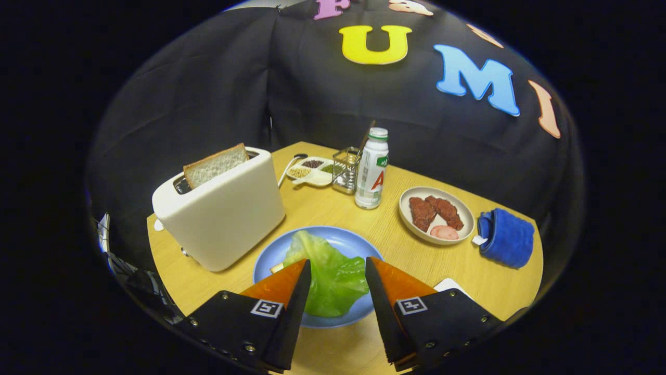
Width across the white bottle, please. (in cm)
About 5.5 cm, judging by the image.
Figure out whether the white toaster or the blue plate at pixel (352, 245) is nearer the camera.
The white toaster is closer.
